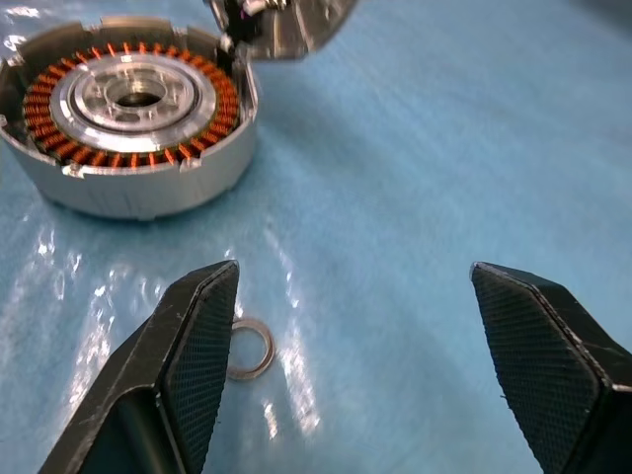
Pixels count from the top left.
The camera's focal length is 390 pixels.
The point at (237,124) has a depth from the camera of 0.16 meters.
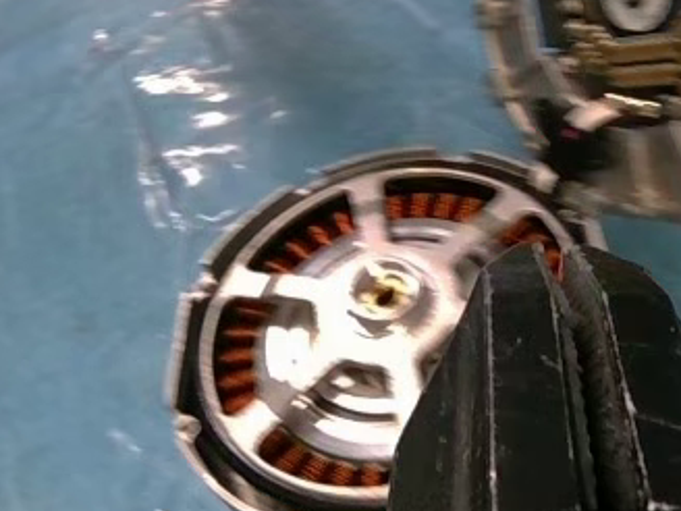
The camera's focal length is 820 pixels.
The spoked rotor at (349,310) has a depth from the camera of 0.18 meters.
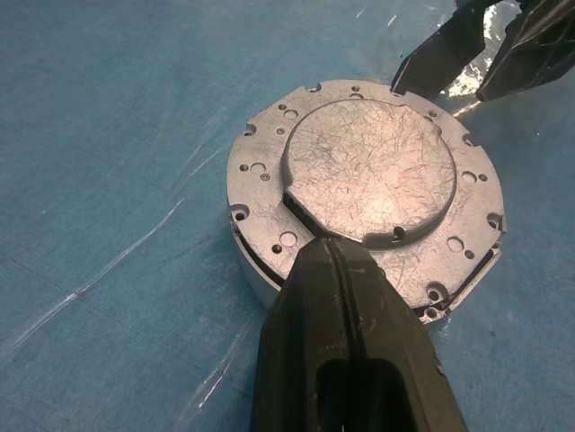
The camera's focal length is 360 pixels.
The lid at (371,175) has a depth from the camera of 0.11 meters.
